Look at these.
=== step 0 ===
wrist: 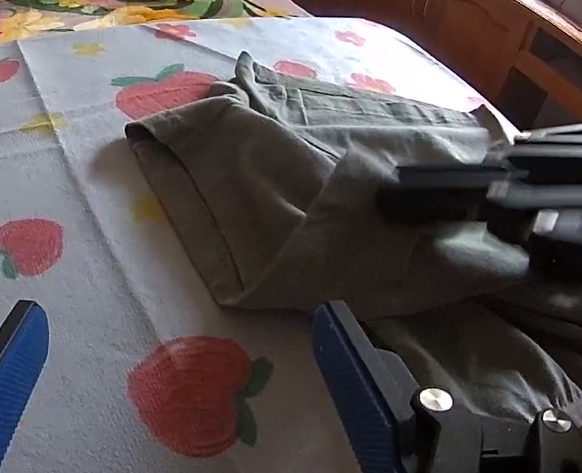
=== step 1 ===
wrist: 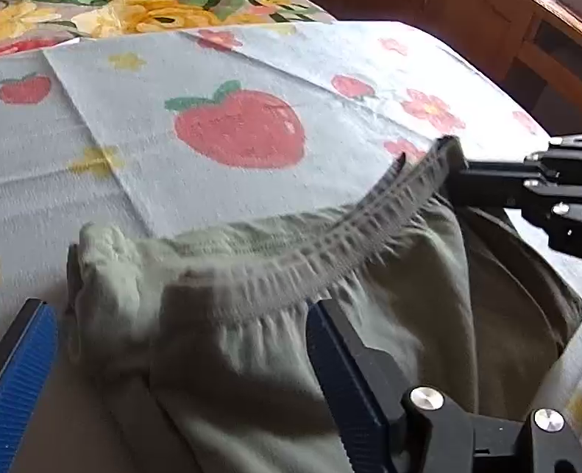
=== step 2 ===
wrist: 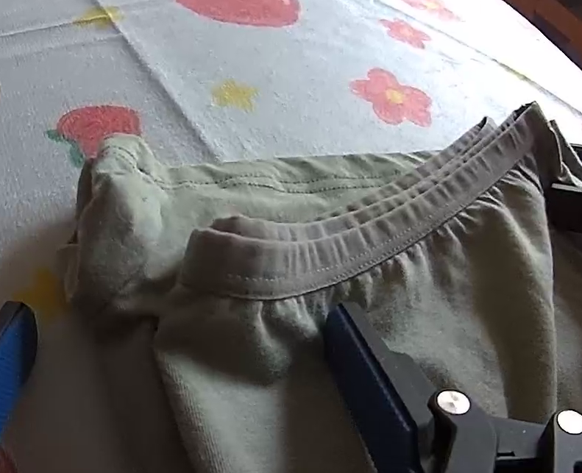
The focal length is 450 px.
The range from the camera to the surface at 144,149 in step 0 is 24 cm.
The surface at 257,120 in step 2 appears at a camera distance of 18 cm.
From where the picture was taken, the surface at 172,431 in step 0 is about 15 cm away.
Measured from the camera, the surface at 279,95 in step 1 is 28 cm away.
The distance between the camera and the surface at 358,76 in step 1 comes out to 33 cm.
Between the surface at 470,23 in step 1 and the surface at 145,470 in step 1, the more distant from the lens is the surface at 470,23 in step 1.
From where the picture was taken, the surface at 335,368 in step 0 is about 10 cm away.
